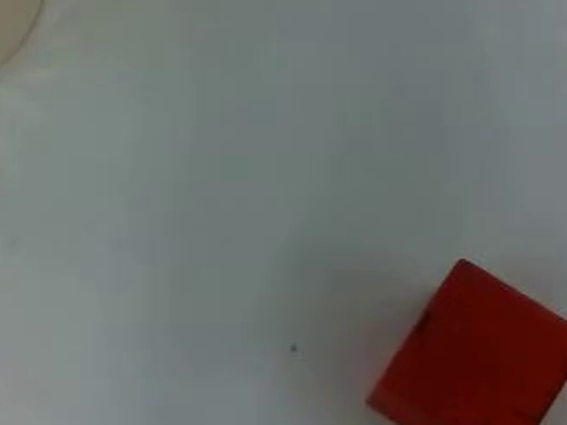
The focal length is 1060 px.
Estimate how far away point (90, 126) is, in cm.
42.1
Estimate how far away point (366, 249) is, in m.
0.404
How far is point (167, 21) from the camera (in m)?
0.429
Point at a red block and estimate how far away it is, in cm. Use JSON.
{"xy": [480, 368], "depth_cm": 33.6}
